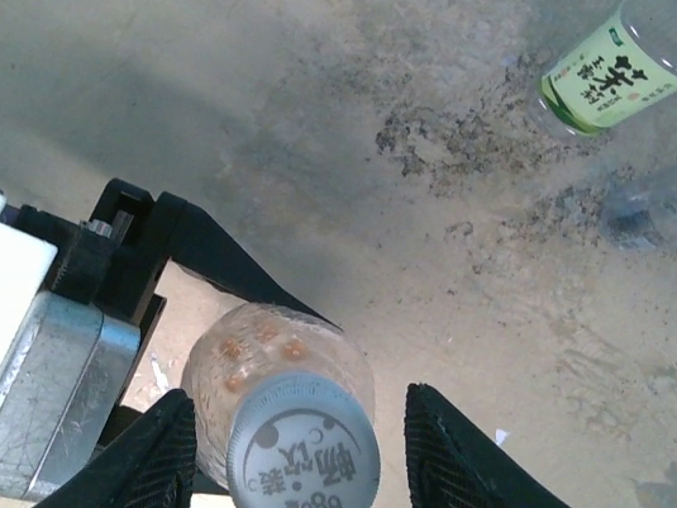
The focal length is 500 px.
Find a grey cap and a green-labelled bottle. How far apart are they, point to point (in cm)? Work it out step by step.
Grey cap: pixel (304, 460), depth ≈ 9.8 cm
Green-labelled bottle: pixel (610, 69), depth ≈ 29.0 cm
Difference across the image ≈ 23.6 cm
Depth difference = 29.0 - 9.8 = 19.2 cm
Distance = √(difference across the image² + depth difference²) = √(23.6² + 19.2²) = 30.4 cm
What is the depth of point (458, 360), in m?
0.356
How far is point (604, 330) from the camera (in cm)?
36.4
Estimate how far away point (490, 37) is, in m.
0.391
